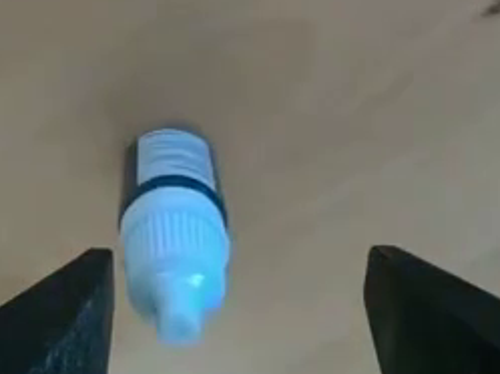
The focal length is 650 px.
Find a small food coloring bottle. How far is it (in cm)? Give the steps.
Position in the image: (173, 226)
Opposite edges: (121, 235), (229, 235)
Span in the image = 229 - 121 = 108 px
Real span: about 1.7 cm
Distance from the camera = focal length * real span / span in the image = 650 * 1.7 / 108 = 10.2 cm
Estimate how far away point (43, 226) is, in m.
0.14
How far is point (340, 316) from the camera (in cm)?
15.0
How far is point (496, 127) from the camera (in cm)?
13.1
